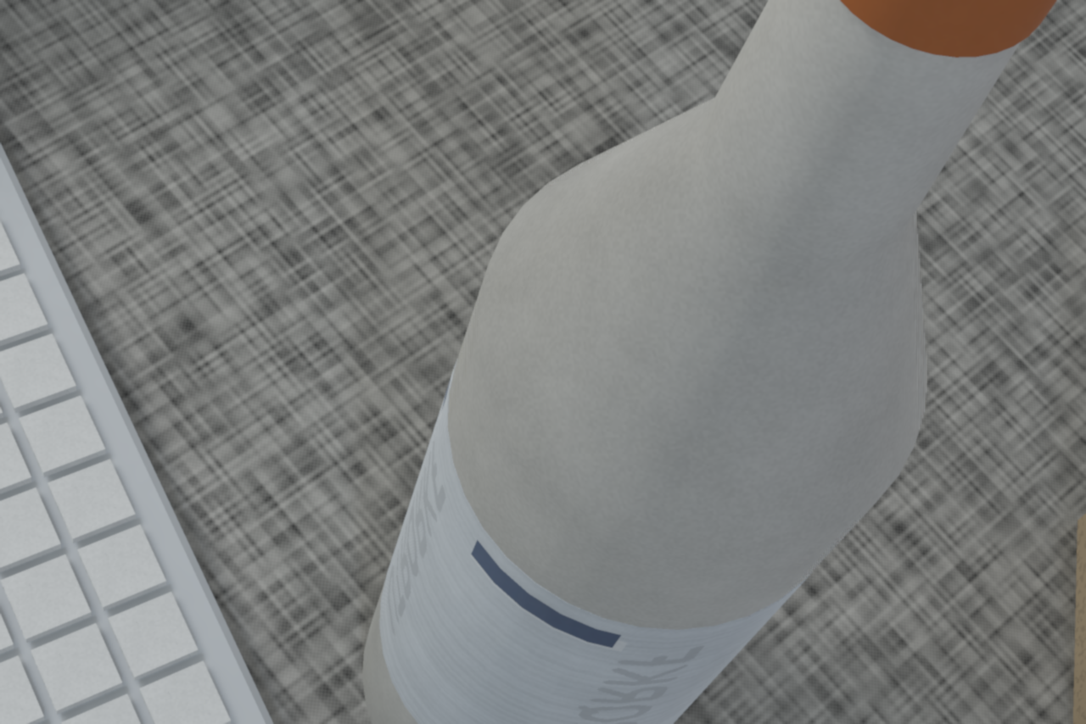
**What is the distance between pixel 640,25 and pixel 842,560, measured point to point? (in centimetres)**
approximately 18.2 centimeters

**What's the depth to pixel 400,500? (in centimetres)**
approximately 47.4 centimeters

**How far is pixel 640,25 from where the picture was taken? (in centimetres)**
approximately 56.2 centimeters

